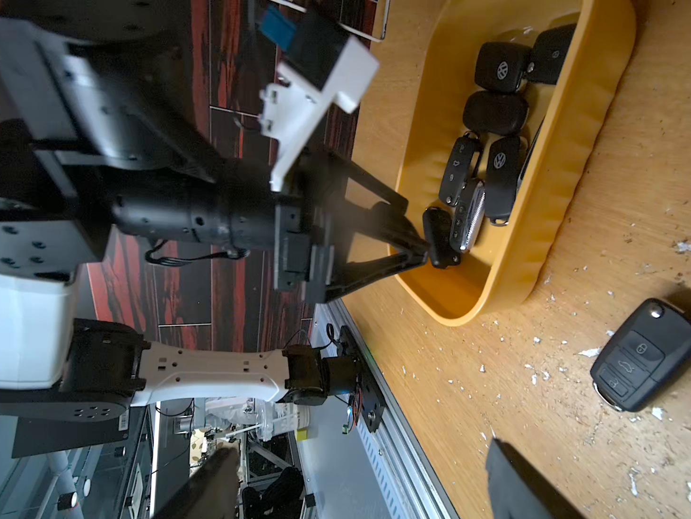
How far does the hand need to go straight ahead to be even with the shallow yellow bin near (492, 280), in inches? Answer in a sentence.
In the pointing direction, the distance still to close between the jaws and the shallow yellow bin near (492, 280) is 5.2 inches.
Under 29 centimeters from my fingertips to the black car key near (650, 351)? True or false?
true
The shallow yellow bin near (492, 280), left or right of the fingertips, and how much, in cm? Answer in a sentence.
The lateral move that lines the hand up with the shallow yellow bin near (492, 280) is 9.2 centimeters right.
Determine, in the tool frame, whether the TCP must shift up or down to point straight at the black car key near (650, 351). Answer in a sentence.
For pointing at the black car key near (650, 351), the required vertical shift in the gripper's frame is down.
